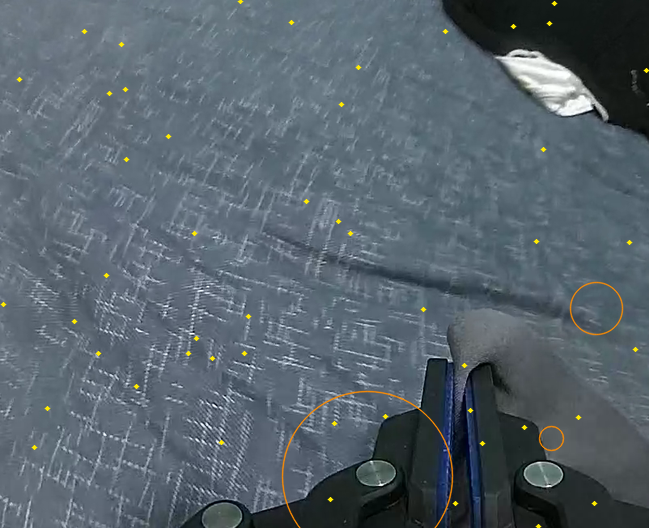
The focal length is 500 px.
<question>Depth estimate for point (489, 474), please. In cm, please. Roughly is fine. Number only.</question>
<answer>8</answer>
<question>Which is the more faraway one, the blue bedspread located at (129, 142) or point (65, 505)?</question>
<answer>blue bedspread located at (129, 142)</answer>
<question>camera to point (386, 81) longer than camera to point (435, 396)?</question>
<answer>yes</answer>
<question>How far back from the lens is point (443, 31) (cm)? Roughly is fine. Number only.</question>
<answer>44</answer>
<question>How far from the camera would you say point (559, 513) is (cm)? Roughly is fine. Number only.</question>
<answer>6</answer>
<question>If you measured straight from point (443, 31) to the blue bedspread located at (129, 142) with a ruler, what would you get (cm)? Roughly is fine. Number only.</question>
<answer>33</answer>
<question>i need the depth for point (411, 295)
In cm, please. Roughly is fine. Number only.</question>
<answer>24</answer>
